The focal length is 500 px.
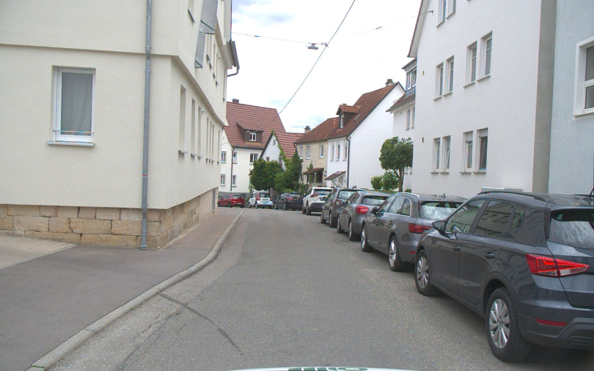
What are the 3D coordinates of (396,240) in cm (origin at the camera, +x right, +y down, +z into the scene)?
(175, 102, 929)

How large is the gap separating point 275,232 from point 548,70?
908 centimetres

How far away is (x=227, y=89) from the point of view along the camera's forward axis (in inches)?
1011

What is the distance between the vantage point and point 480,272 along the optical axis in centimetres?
547

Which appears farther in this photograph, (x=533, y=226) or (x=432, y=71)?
(x=432, y=71)

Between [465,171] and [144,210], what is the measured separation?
11.1m

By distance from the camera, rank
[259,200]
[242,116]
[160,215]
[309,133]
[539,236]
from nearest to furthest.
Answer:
[539,236], [160,215], [259,200], [309,133], [242,116]

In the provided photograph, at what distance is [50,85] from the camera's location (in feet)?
32.5

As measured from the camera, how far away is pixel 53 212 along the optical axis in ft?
33.0

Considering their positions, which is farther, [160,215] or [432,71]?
[432,71]

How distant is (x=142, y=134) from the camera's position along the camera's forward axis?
10072 mm

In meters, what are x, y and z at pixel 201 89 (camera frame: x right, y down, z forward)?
(-2.84, -2.51, 14.22)

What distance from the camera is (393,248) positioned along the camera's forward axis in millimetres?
9557

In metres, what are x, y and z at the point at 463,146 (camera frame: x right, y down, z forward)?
(5.46, -1.17, 16.88)

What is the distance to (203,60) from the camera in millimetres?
12823

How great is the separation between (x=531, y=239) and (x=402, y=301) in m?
2.42

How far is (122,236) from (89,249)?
690mm

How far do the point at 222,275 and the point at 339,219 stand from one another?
924 cm

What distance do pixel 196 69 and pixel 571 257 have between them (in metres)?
10.3

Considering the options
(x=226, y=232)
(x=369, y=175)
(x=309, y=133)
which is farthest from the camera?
(x=309, y=133)

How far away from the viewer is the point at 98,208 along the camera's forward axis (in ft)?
33.2

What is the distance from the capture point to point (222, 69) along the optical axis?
72.6ft

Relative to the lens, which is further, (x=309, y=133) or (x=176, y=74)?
(x=309, y=133)
